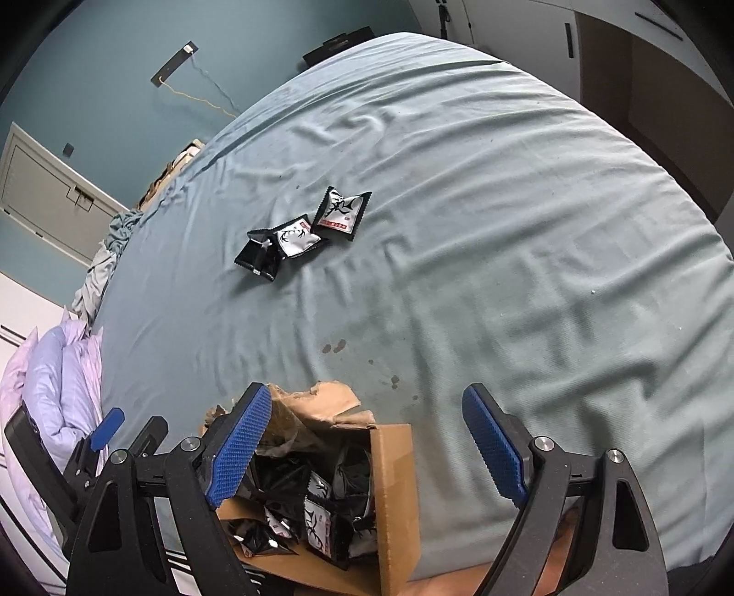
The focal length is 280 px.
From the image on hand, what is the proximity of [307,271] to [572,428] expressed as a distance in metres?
0.301

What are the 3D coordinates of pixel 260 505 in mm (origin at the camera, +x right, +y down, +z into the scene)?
(-100, 181, 203)

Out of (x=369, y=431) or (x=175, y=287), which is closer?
(x=369, y=431)

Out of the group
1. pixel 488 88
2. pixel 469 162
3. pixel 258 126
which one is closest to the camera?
pixel 469 162

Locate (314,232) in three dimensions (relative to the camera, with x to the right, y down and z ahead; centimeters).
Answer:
(-6.3, -9.4, 32.5)

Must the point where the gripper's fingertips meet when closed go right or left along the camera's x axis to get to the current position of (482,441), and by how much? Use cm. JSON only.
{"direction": "right", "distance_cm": 4.3}

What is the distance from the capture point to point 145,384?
15.68 inches

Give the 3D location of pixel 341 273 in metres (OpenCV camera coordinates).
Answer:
(-0.027, -0.040, 0.291)

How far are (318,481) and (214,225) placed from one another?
18.27 inches

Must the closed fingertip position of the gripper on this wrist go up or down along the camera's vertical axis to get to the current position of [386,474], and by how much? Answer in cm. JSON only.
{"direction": "down", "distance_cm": 5.9}

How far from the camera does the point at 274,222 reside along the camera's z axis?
0.371m

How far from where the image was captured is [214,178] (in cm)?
56.4

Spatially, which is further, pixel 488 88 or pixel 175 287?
pixel 175 287

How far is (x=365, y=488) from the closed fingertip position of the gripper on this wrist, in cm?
8.0

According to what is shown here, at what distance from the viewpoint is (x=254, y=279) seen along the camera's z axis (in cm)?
34.9

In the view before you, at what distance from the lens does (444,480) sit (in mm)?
189

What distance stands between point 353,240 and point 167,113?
1.851 metres

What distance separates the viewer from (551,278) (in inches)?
7.80

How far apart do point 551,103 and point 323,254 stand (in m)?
0.391

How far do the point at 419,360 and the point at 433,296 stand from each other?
56mm

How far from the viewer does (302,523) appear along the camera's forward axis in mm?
190

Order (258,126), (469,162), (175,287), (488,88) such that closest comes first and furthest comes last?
1. (469,162)
2. (488,88)
3. (175,287)
4. (258,126)

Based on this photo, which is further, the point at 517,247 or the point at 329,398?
the point at 517,247

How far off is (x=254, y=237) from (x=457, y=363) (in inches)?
10.86

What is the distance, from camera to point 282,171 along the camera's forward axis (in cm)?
41.8

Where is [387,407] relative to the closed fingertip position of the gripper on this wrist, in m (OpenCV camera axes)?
(0.016, 0.045, 0.100)

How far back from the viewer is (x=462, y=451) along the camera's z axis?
19.1 cm
